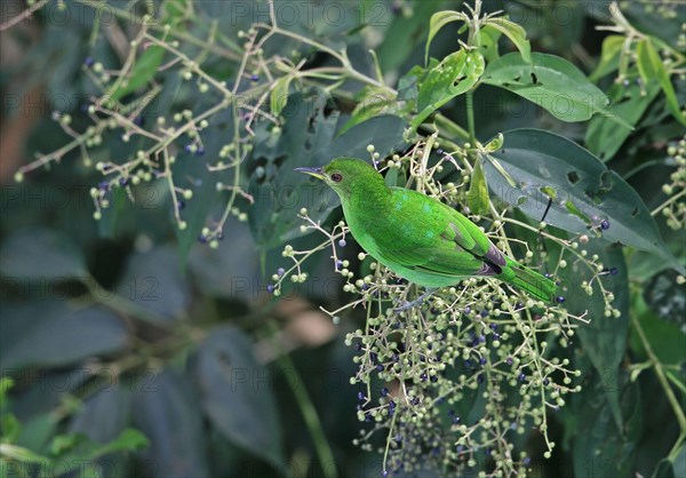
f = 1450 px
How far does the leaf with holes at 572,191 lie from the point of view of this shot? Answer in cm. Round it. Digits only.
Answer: 67
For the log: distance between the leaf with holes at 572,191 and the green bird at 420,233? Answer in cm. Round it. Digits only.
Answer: 9
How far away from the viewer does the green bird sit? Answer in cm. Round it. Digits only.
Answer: 62
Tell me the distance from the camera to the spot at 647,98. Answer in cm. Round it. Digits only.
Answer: 75
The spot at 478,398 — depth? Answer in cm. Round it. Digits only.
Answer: 71
